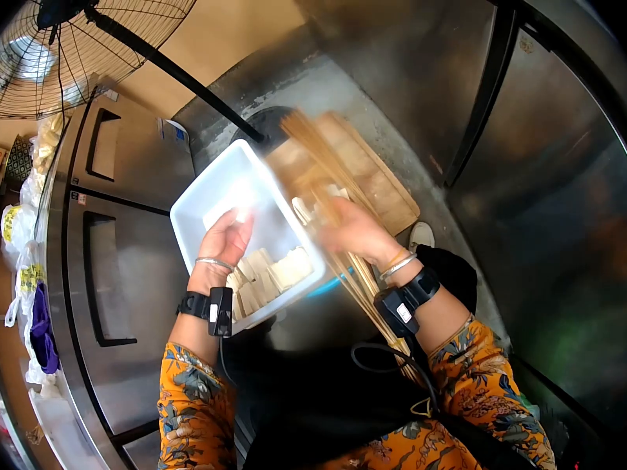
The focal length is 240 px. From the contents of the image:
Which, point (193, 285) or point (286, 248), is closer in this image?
point (193, 285)

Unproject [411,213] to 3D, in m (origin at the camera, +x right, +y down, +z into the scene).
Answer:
(0.198, -0.043, 0.458)

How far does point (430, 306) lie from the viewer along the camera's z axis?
0.894 ft

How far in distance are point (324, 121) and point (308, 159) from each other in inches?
4.15

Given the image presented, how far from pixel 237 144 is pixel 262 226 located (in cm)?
19.6

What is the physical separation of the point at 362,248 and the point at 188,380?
0.982 feet

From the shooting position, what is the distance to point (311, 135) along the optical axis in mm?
534

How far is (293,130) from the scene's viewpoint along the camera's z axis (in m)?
0.56

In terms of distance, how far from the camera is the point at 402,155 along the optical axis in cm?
86.2

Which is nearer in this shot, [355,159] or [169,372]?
[169,372]

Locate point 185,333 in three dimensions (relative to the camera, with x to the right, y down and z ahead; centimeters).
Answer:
(-17.9, 13.8, 28.2)

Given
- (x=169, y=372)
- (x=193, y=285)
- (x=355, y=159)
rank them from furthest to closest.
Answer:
(x=355, y=159) > (x=193, y=285) > (x=169, y=372)

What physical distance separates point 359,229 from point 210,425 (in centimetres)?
33.0

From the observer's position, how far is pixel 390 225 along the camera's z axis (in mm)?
461

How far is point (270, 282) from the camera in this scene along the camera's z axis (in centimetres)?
45.2

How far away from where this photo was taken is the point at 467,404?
0.566 ft

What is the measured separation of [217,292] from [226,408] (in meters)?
0.18

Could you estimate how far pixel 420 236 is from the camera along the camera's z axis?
0.74m

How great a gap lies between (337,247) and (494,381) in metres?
0.29

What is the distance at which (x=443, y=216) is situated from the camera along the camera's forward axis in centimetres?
77.2

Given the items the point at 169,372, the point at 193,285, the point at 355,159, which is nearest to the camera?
the point at 169,372

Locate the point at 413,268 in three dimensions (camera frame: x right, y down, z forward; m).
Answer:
(0.128, 0.042, 0.290)
